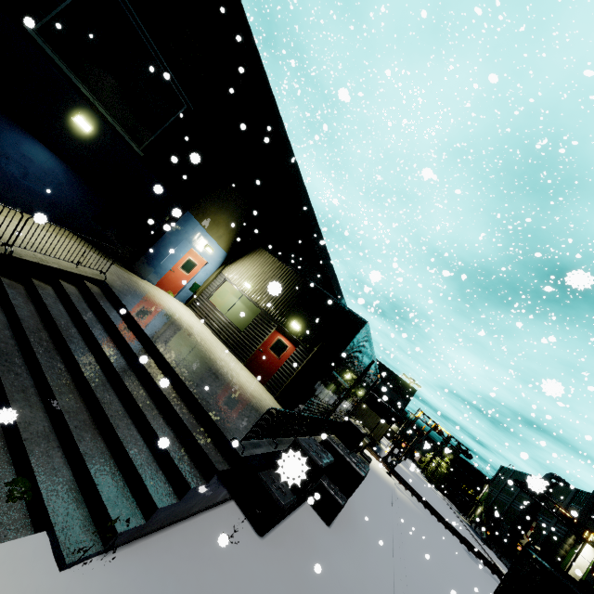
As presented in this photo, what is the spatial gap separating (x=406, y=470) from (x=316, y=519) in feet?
213

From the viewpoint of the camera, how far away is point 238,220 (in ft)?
50.6

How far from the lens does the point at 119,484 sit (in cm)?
443

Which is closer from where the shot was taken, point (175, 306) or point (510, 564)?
point (175, 306)

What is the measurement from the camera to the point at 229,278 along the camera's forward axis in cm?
1597

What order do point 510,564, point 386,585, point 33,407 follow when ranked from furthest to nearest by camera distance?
point 510,564
point 386,585
point 33,407

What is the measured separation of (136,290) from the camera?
10641 millimetres

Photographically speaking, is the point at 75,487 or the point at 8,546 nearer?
the point at 8,546

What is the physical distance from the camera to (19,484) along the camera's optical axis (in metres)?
3.69

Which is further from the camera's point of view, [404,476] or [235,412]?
[404,476]

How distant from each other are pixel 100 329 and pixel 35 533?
440 cm

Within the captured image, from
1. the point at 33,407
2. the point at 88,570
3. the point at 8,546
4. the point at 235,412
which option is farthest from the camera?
the point at 235,412

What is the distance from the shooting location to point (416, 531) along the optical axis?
66.4 feet

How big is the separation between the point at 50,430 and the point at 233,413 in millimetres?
3625

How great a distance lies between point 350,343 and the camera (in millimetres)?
12688

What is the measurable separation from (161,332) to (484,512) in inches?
2907

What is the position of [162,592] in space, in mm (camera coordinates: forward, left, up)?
(3982, 1798, -3964)

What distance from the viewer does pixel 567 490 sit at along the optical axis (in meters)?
43.7

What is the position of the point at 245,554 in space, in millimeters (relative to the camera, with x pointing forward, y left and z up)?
(5734, 995, -4973)

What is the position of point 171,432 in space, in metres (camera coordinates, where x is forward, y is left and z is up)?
(5.66, 2.40, -2.57)

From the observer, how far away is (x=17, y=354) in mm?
5504

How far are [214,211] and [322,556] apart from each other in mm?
13341

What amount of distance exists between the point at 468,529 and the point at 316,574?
62.5 m
